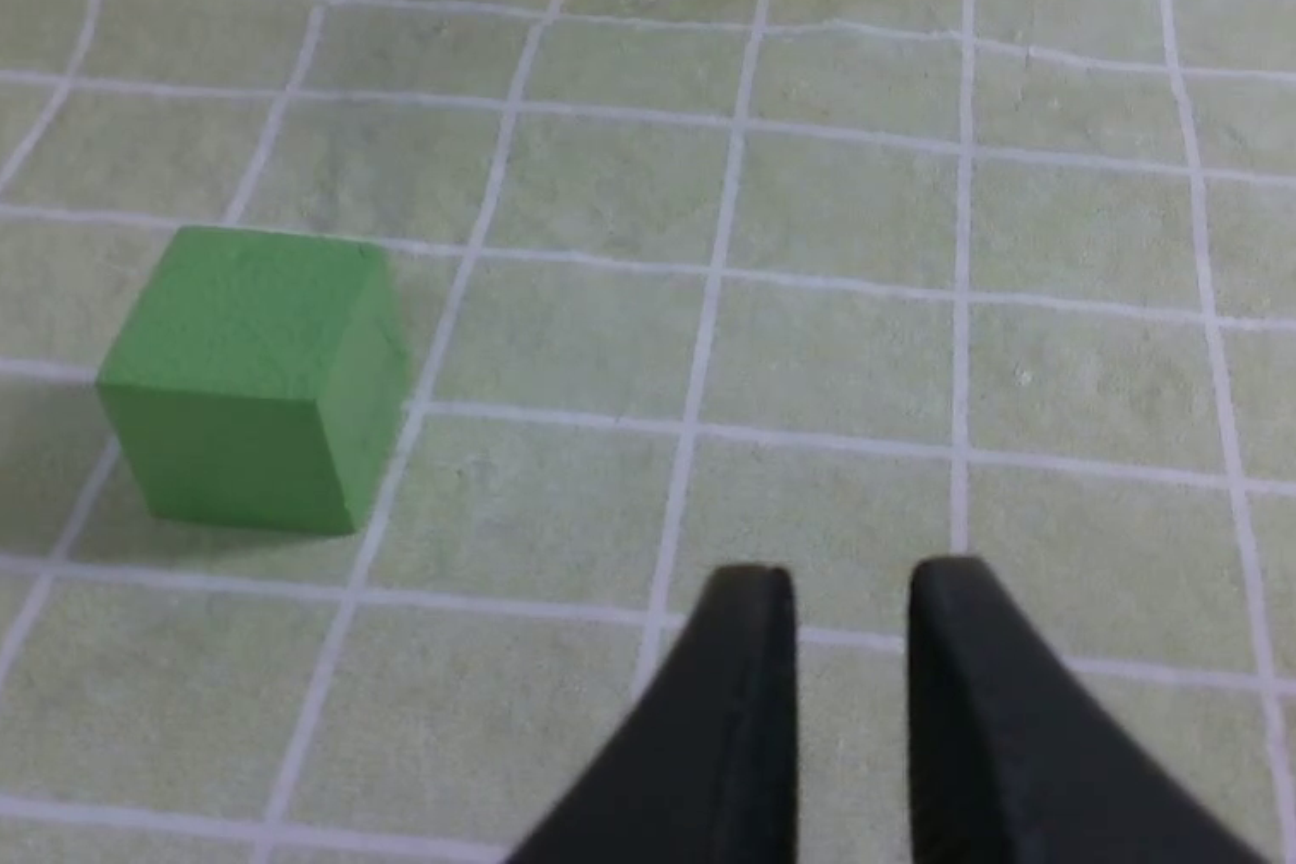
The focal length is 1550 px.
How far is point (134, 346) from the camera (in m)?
0.237
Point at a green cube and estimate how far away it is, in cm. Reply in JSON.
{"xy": [255, 373], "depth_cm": 23.4}
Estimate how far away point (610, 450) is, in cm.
27.0
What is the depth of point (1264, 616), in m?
0.252
